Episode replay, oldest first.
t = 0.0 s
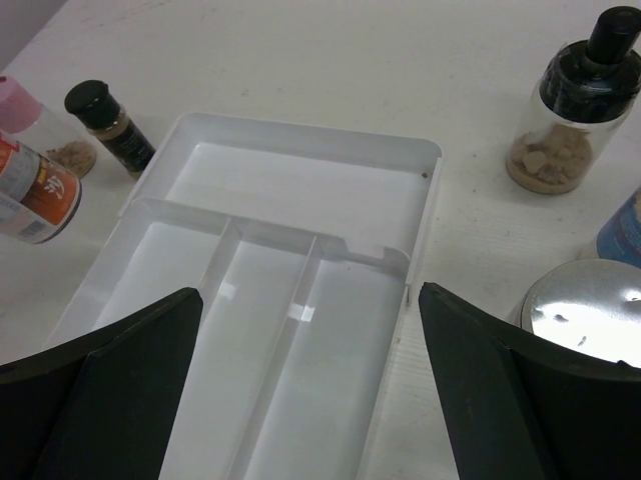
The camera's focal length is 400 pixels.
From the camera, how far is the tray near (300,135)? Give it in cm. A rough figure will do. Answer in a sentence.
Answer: The distance from the camera to the tray near (300,135) comes out to 38 cm.
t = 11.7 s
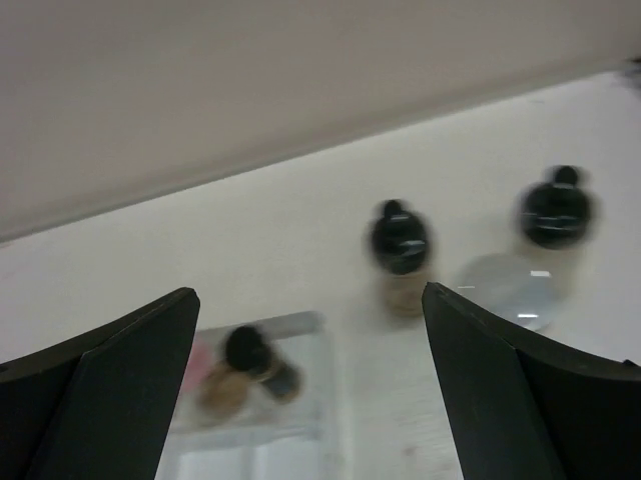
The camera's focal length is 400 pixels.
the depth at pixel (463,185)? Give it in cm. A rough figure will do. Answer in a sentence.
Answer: The distance from the camera to pixel (463,185) comes out to 49 cm.
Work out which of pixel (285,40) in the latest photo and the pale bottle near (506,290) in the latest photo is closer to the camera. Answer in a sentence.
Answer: From the camera's viewpoint, the closer of pixel (285,40) in the latest photo and the pale bottle near (506,290) in the latest photo is the pale bottle near (506,290) in the latest photo.
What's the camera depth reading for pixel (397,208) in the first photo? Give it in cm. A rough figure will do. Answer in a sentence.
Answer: Measured from the camera, pixel (397,208) in the first photo is 36 cm away.
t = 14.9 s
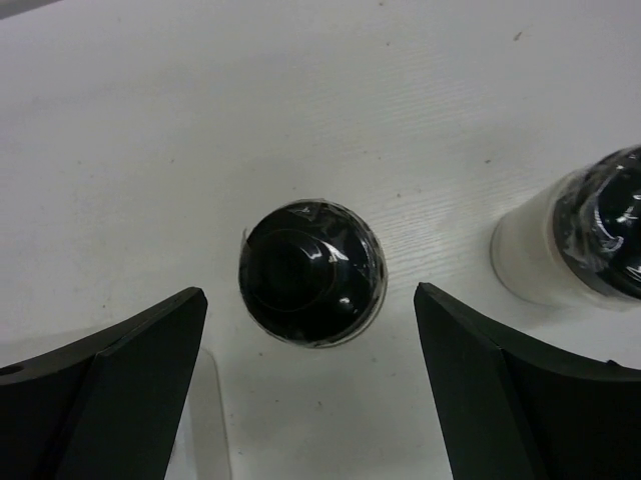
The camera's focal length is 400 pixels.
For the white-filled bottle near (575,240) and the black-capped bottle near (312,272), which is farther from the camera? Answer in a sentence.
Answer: Given the white-filled bottle near (575,240) and the black-capped bottle near (312,272), the farther one from the lens is the white-filled bottle.
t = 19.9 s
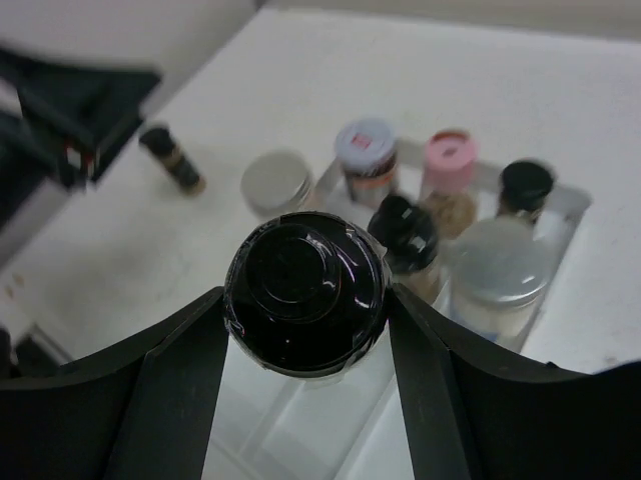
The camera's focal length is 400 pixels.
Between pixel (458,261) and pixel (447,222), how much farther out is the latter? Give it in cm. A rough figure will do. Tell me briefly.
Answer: Relative to pixel (458,261), pixel (447,222) is further back by 16 cm.
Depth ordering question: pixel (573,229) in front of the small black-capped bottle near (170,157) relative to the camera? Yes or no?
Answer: yes
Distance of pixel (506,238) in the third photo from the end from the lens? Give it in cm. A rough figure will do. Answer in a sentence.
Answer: The estimated depth of pixel (506,238) in the third photo from the end from the camera is 43 cm.
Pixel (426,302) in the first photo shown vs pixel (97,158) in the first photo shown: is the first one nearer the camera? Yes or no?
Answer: yes
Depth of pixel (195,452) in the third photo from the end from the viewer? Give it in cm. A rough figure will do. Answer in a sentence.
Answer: Pixel (195,452) in the third photo from the end appears at a camera distance of 39 cm.
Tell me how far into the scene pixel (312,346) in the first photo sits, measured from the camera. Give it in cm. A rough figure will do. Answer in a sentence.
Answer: The depth of pixel (312,346) in the first photo is 31 cm.
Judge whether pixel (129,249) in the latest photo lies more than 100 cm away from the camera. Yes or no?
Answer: no
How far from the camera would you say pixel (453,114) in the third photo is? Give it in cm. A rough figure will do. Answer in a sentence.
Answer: The camera is separated from pixel (453,114) in the third photo by 26 cm.
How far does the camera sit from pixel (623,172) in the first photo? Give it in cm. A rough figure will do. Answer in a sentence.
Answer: Pixel (623,172) in the first photo sits 34 cm from the camera.
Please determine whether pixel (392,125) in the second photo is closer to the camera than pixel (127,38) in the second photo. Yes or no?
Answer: no
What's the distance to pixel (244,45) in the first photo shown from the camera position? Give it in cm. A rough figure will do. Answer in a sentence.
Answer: The scene depth at pixel (244,45) in the first photo shown is 52 cm.
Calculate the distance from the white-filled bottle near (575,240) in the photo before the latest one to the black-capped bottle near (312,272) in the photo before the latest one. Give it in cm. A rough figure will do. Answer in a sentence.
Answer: The white-filled bottle near (575,240) in the photo before the latest one and the black-capped bottle near (312,272) in the photo before the latest one are 10 cm apart.
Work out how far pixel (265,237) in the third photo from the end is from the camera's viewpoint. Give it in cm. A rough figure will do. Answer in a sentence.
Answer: From the lens, pixel (265,237) in the third photo from the end is about 54 cm away.
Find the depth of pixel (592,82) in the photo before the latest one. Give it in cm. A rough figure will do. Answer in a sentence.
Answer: Pixel (592,82) in the photo before the latest one is at a depth of 25 cm.
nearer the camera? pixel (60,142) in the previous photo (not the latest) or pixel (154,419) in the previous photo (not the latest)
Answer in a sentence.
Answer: Of pixel (154,419) in the previous photo (not the latest) and pixel (60,142) in the previous photo (not the latest), the one nearer the lens is pixel (154,419) in the previous photo (not the latest).
